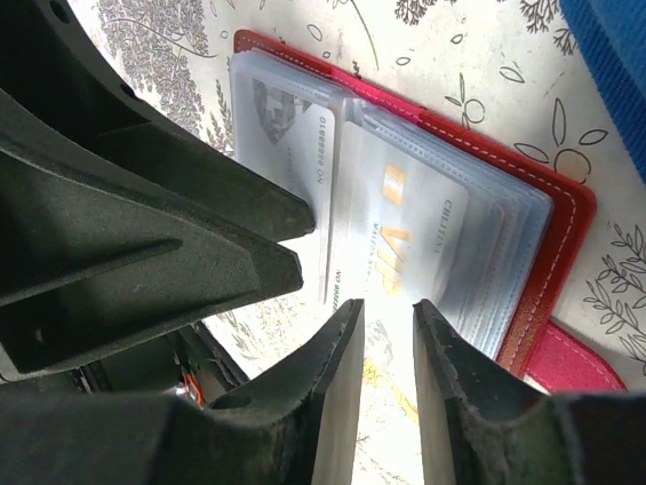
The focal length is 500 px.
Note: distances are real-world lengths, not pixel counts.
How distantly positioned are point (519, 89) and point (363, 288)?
3.56 inches

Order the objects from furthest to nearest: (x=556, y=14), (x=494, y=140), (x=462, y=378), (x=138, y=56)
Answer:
1. (x=138, y=56)
2. (x=494, y=140)
3. (x=556, y=14)
4. (x=462, y=378)

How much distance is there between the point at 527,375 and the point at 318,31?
134mm

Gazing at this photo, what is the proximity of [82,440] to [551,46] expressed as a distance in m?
0.117

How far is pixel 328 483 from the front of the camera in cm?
7.8

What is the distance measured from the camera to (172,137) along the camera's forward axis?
0.180m

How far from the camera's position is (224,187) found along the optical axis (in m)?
0.185

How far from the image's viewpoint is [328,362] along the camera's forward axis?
0.313ft

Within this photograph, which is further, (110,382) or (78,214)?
(110,382)

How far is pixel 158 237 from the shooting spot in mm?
142

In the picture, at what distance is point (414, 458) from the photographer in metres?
0.213

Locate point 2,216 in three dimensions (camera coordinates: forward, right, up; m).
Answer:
(0.139, -0.082, 0.007)

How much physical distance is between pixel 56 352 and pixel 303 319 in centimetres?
12.4

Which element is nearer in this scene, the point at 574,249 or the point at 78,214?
the point at 574,249

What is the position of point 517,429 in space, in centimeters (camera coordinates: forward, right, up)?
(3.9, 1.6, -1.5)

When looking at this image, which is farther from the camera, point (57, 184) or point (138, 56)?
point (138, 56)

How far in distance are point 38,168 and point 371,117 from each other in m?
0.089

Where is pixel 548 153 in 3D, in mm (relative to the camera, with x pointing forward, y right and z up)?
(117, 56, 22)

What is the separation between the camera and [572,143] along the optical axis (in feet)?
0.366

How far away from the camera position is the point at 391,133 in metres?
0.148

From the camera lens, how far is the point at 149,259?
145mm

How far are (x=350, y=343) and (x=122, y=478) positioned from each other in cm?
8.1

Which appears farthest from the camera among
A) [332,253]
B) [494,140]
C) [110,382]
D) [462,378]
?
[110,382]
